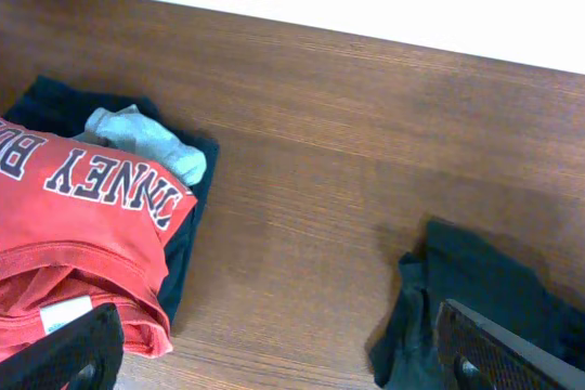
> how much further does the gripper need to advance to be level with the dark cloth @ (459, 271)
0.227 meters ahead.
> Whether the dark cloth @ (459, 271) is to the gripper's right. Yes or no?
Yes
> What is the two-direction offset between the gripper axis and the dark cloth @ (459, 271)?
Shift 0.189 meters right and 0.162 meters down.
